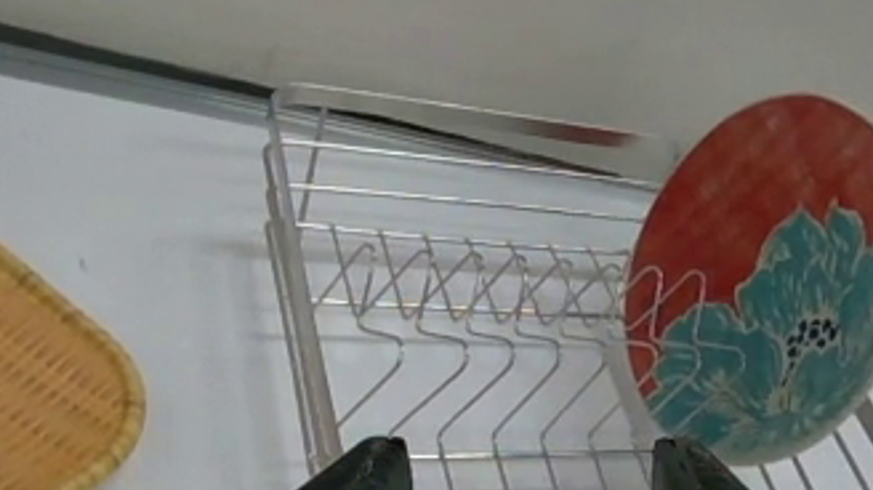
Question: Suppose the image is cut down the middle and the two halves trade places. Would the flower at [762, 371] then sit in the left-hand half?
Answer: yes

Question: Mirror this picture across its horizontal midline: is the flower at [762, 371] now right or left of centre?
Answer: right

